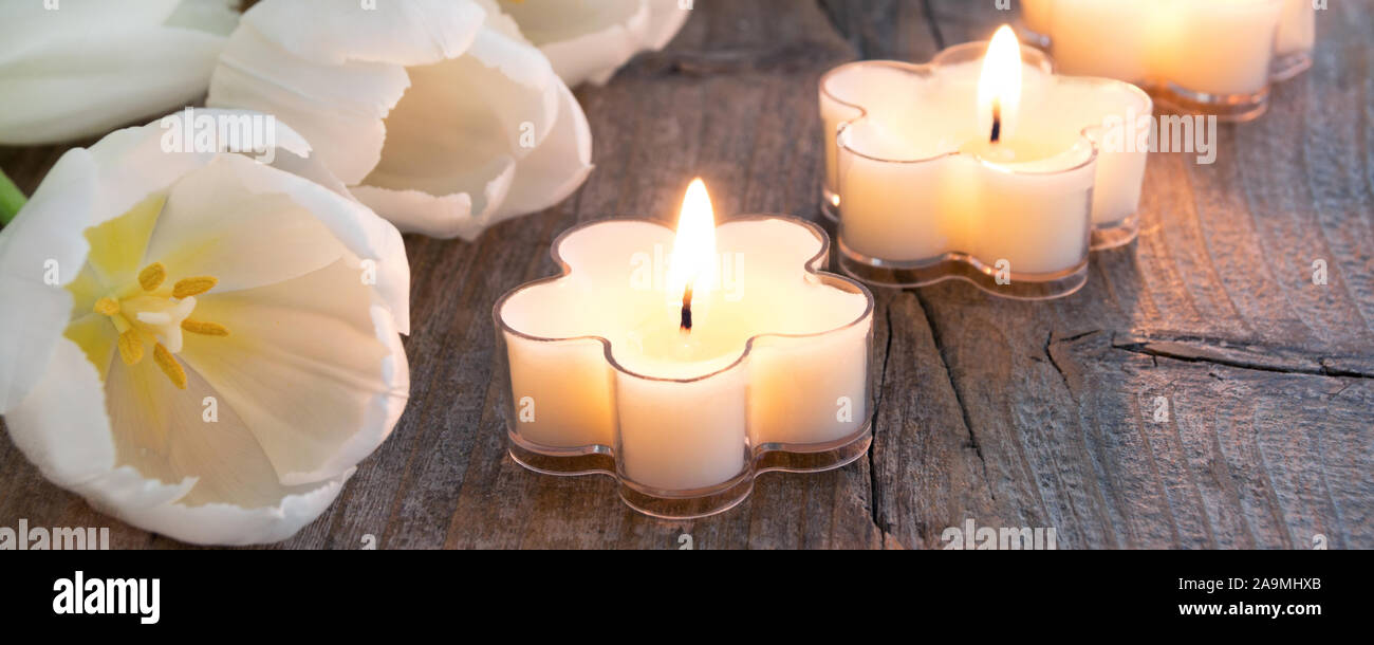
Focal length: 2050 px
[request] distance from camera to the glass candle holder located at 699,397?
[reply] Approx. 30.0 cm
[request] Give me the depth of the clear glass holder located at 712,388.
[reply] Approx. 30.0 cm
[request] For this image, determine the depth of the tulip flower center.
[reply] Approx. 30.8 cm
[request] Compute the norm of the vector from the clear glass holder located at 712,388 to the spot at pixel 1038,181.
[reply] Approx. 8.4 cm
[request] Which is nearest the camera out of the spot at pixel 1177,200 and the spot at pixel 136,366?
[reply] The spot at pixel 136,366
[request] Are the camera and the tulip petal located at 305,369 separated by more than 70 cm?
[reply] No
